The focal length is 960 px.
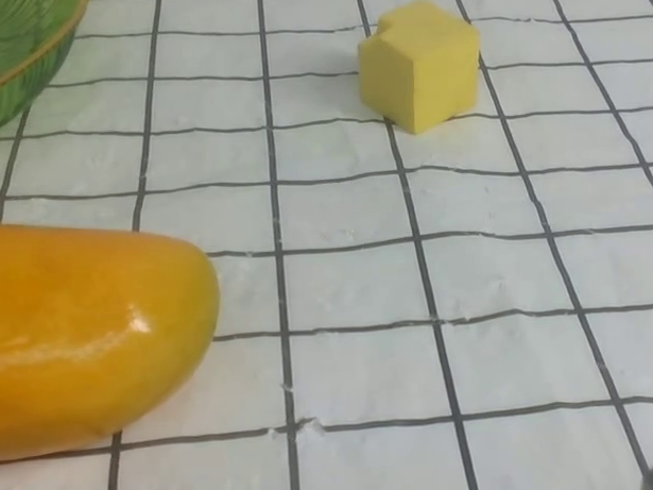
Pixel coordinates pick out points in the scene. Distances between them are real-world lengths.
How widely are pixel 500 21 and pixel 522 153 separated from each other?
0.118 metres

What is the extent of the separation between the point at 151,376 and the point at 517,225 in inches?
6.29

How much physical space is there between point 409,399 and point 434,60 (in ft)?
0.510

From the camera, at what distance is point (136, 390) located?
0.258 meters

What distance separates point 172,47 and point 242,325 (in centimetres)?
20.1

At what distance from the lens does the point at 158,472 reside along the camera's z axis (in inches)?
10.86

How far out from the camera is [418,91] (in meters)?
0.394

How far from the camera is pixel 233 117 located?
1.390ft

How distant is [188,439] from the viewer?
0.285 meters

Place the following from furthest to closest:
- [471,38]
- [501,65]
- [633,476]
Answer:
[501,65]
[471,38]
[633,476]

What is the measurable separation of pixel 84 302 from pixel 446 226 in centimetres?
15.1

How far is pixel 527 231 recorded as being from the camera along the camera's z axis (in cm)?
35.5

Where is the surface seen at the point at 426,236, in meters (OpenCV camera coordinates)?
(0.037, -0.003, 0.355)

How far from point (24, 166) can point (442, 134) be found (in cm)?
17.0

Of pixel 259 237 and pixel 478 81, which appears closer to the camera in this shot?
pixel 259 237

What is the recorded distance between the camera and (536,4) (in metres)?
0.502

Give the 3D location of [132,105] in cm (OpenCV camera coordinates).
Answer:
(-8.4, -6.0, 43.4)

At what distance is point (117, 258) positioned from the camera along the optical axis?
0.270 meters

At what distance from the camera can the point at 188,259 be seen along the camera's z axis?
286 millimetres

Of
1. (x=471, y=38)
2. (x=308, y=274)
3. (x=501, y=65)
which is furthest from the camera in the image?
(x=501, y=65)

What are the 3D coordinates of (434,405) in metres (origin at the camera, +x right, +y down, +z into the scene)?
(0.033, 0.049, 0.290)

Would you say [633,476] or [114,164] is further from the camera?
[114,164]

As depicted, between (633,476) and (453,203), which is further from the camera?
(453,203)
